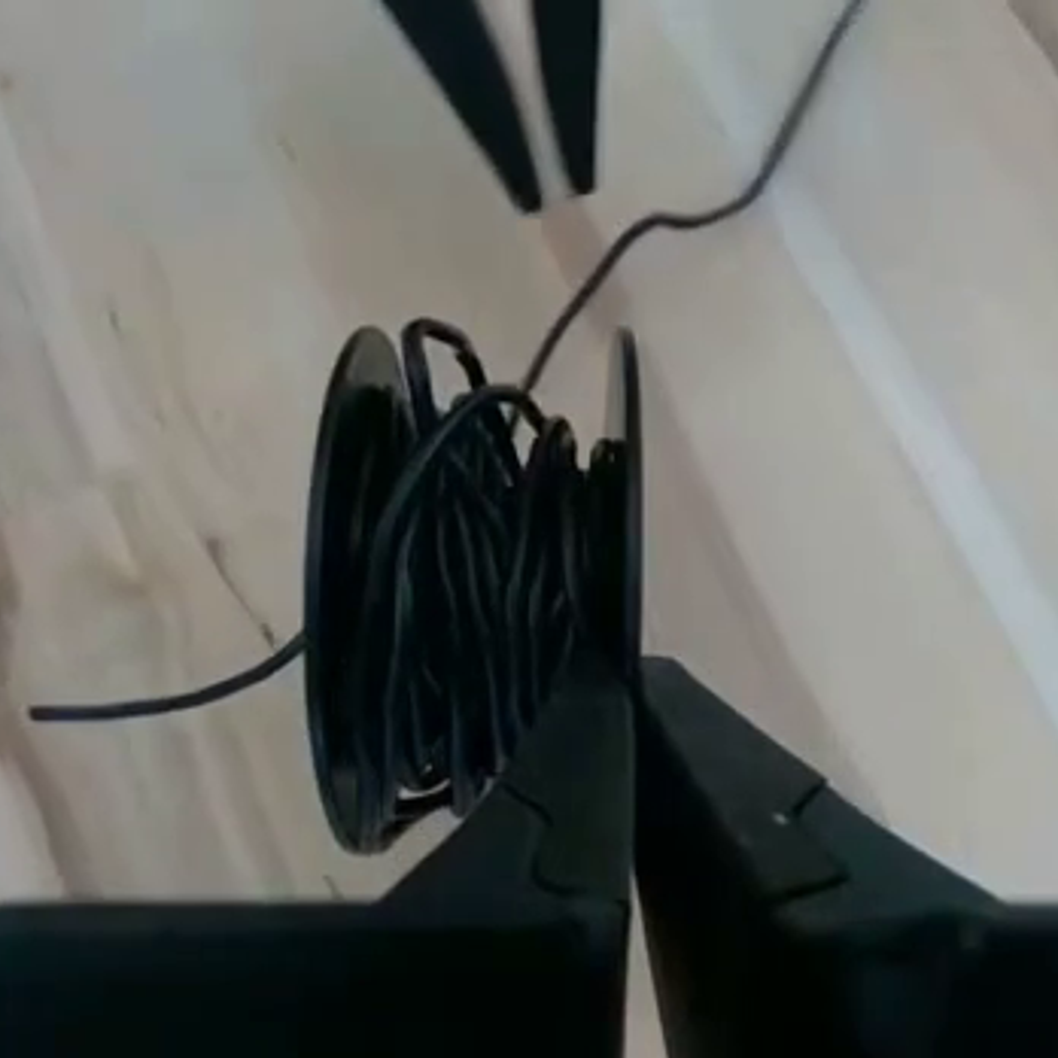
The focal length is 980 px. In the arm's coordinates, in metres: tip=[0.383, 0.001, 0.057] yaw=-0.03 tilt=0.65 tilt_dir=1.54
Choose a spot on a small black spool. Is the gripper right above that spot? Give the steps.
Small black spool: pixel (466, 594)
Going straight down, the gripper lands at: (597, 748)
Offset right in the picture ≈ -0.019 m
Offset up in the picture ≈ 0.014 m
Picture right, in the arm's axes = (cos(yaw), sin(yaw)) = (cos(-0.03), sin(-0.03)) = (1.000, -0.030)
Picture up, in the arm's axes = (-sin(yaw), cos(yaw)) = (0.030, 1.000)
Move = offset right × picture right + offset up × picture up = -0.019 × (1.000, -0.030) + 0.014 × (0.030, 1.000) = (-0.019, 0.015) m
New position = tip + move = (0.383, 0.001) + (-0.019, 0.015) = (0.364, 0.016) m
Distance to move = √((-0.019)² + 0.015²) = 0.024 m
Lined up (within 0.02 m)? 0.024 ≥ 0.02, so no
